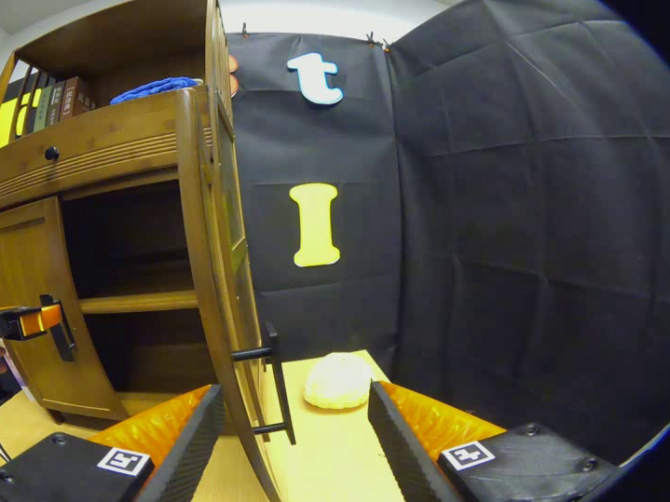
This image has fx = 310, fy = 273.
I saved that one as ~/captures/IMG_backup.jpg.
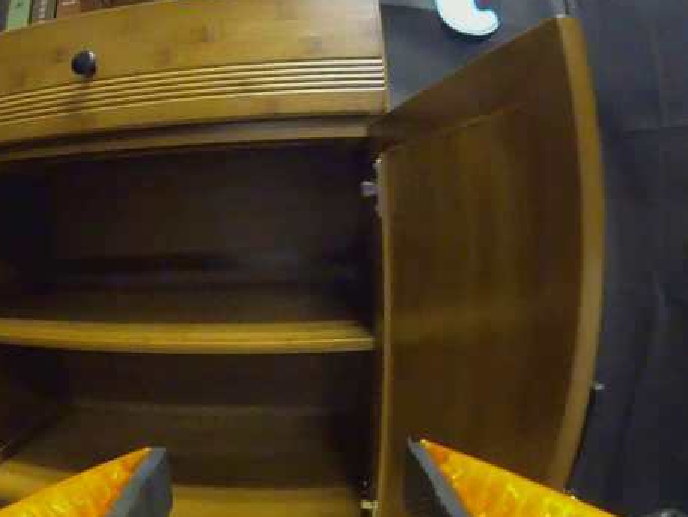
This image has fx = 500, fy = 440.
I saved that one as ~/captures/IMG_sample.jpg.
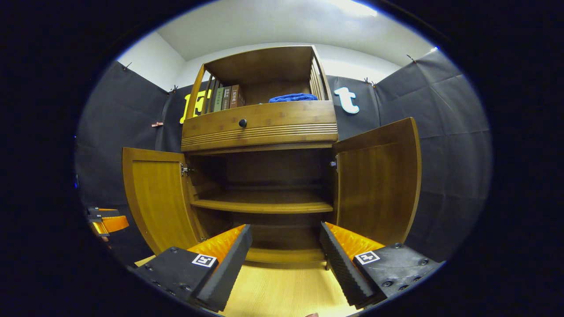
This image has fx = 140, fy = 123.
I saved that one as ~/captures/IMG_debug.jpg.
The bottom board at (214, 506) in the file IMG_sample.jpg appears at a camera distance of 58 cm.
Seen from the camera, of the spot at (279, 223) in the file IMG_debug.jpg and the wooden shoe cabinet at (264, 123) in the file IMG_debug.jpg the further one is the spot at (279, 223) in the file IMG_debug.jpg.
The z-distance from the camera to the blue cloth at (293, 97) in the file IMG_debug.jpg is 49 cm.
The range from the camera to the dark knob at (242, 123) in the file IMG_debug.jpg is 39 cm.
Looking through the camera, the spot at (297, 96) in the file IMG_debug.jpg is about 49 cm away.
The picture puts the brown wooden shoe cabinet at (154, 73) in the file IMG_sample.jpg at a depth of 39 cm.
